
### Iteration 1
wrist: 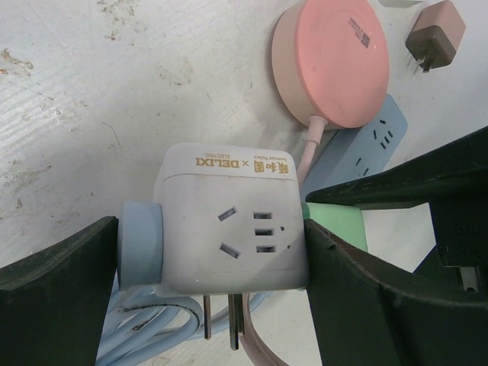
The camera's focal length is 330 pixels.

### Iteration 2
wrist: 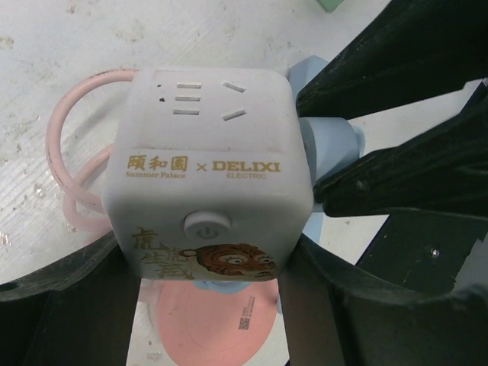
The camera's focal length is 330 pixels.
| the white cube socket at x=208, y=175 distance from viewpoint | 0.083 metres |
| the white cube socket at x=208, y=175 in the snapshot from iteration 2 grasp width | 0.052 metres |
